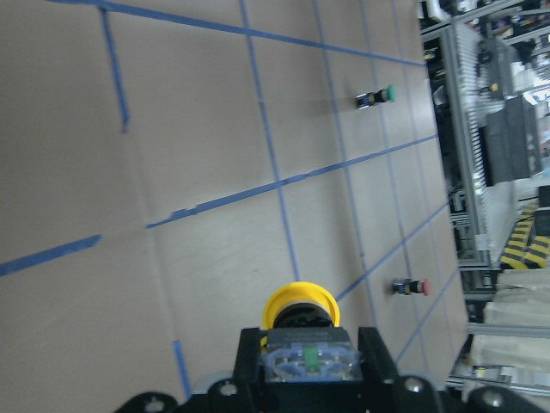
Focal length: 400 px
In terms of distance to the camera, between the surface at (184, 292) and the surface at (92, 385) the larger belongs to the surface at (184, 292).
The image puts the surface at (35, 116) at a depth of 39 cm.
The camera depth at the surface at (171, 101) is 54 cm.
